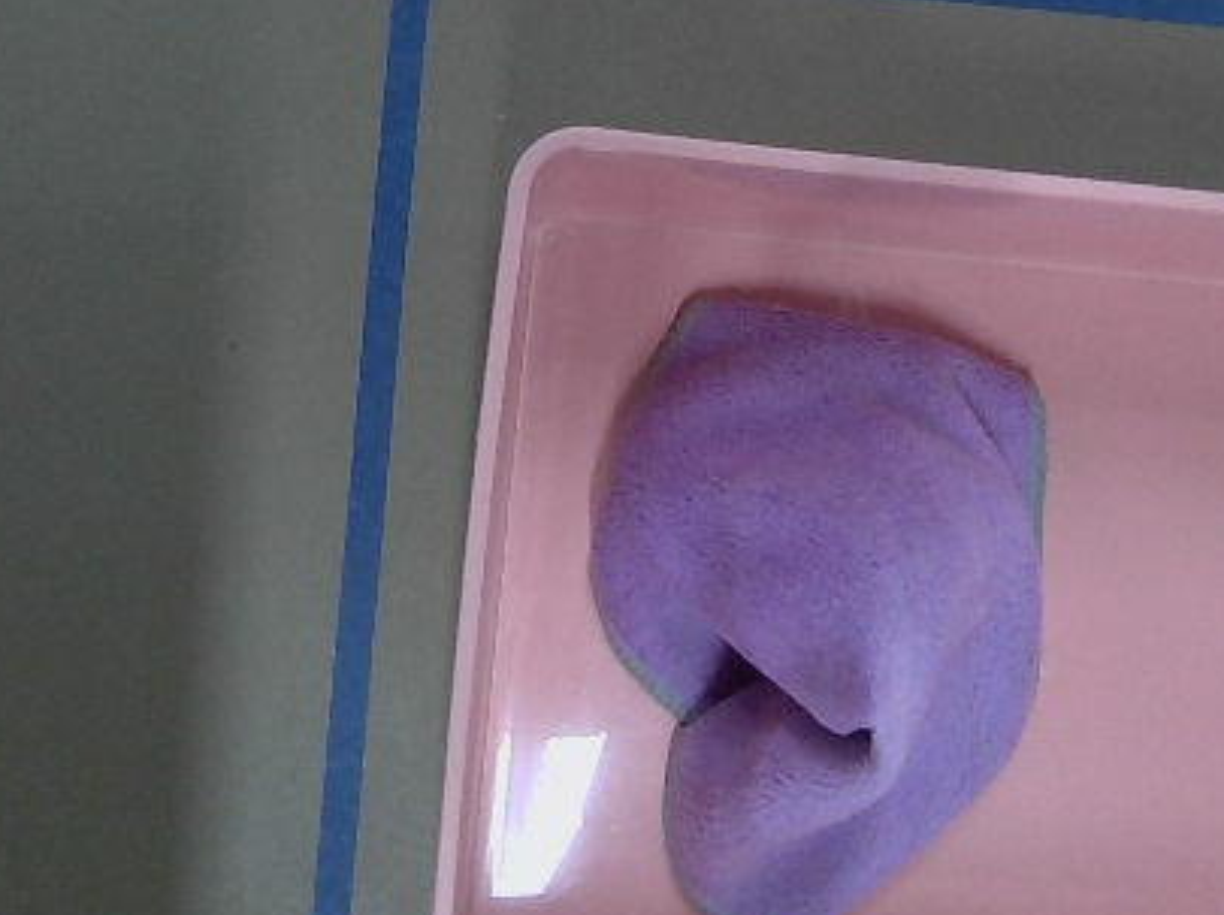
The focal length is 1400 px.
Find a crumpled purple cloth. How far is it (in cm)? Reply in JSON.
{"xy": [826, 590], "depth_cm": 30.2}
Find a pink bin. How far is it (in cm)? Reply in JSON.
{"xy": [539, 469], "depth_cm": 38.1}
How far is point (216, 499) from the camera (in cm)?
38.0
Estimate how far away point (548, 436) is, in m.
0.381
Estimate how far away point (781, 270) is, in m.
0.385
